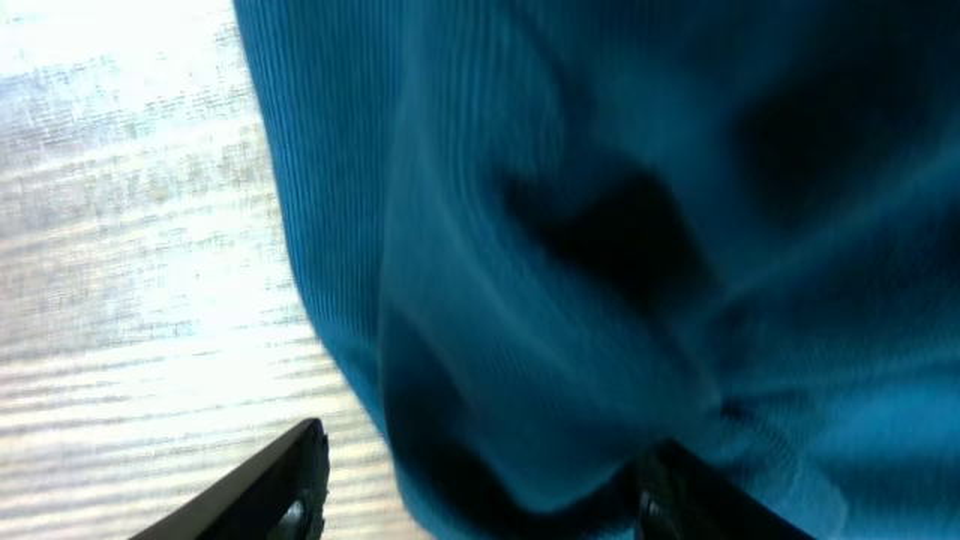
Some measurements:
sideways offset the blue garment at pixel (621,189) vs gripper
2.6 cm right
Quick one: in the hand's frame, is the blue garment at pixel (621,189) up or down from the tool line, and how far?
4.7 cm up
